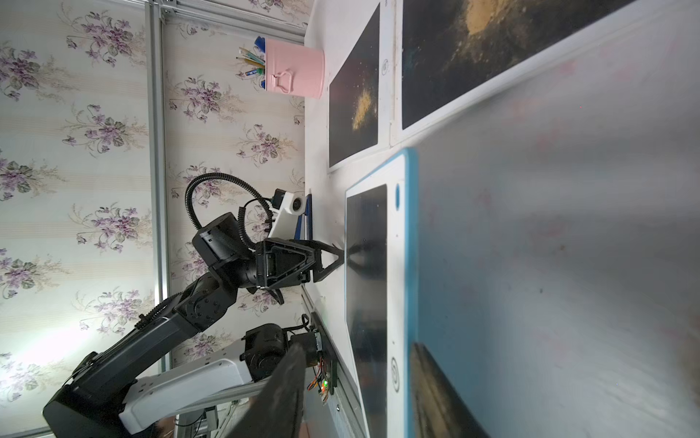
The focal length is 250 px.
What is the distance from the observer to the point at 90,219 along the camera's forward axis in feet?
2.040

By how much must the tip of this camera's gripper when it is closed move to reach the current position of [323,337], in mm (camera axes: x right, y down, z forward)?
(-56, 173, 397)

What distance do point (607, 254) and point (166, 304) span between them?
0.511 meters

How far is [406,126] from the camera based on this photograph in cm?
21.0

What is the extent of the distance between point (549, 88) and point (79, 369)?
0.615 meters

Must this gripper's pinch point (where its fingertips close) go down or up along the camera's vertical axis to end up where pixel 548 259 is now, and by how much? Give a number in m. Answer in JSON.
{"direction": "up", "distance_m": 0.033}

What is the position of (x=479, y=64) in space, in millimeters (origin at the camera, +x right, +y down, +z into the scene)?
(74, -83, 142)

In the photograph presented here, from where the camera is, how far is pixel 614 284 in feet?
0.296

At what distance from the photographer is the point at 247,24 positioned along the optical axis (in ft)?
2.311

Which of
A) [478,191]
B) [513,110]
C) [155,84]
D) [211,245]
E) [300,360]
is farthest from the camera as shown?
[155,84]

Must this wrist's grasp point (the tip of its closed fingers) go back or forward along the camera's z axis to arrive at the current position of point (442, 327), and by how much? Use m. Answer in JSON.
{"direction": "forward", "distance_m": 0.080}

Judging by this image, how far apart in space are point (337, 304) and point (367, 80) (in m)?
0.314

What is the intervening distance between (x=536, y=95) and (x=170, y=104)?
842mm

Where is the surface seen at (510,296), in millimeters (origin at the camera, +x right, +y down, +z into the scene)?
(83, 38, 127)

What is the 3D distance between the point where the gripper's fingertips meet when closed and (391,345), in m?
0.030

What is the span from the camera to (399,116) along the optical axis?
22.0 cm

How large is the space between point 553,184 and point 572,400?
0.281ft

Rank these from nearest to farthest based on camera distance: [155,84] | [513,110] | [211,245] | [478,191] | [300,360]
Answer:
[300,360]
[513,110]
[478,191]
[211,245]
[155,84]

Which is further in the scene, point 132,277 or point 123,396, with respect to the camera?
point 132,277

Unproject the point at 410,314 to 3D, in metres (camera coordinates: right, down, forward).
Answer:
(0.024, 0.036, 0.100)

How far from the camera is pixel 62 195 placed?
23.74 inches

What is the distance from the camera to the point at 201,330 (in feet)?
1.264

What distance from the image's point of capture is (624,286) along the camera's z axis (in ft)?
0.289

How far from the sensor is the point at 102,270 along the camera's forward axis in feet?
2.081

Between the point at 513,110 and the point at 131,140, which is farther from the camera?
the point at 131,140

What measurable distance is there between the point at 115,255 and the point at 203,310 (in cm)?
47.2
